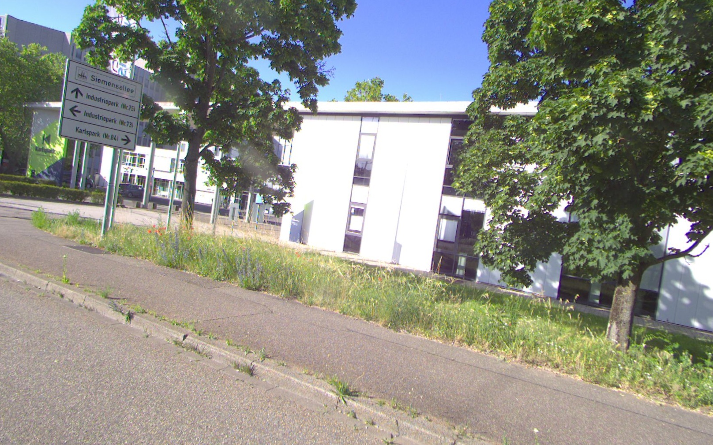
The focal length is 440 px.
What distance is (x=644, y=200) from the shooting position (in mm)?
6409

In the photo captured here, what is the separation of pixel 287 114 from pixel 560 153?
28.9 feet

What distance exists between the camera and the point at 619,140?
239 inches

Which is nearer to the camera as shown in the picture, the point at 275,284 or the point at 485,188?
the point at 275,284

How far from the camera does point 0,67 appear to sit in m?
47.8

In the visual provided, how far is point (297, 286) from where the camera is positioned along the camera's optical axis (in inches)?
309

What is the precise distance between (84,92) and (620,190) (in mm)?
11538

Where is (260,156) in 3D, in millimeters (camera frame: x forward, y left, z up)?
(17452, 3830, 2540)

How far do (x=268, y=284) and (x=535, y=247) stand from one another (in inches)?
233

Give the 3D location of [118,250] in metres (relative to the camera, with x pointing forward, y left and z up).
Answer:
(10.12, 5.55, -0.64)

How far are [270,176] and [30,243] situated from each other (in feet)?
22.8

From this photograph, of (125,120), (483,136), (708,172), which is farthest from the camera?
(125,120)

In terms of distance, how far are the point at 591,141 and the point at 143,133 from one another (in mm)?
13036

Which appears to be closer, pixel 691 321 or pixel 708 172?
pixel 708 172

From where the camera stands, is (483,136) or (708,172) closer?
(708,172)

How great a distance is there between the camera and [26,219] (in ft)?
49.4

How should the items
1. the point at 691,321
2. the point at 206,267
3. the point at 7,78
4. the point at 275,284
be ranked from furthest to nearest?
the point at 7,78 > the point at 691,321 > the point at 206,267 > the point at 275,284

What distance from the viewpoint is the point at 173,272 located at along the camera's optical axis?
8.62 meters

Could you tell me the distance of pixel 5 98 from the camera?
45.8m

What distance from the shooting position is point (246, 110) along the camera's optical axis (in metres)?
13.2

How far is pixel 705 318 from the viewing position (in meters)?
16.4

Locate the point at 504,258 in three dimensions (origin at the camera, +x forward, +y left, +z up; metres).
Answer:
(8.83, -3.00, -0.70)

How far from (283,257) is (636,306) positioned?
665 centimetres
